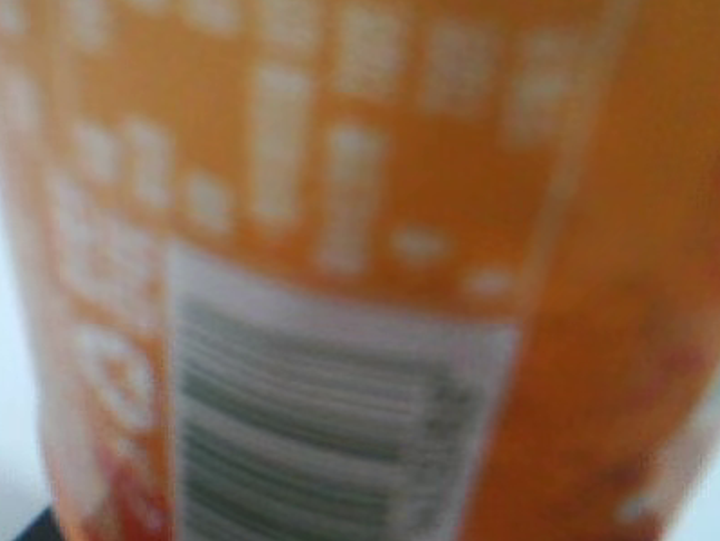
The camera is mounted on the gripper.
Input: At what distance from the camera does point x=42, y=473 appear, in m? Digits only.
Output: 0.199
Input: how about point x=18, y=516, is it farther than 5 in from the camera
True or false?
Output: true
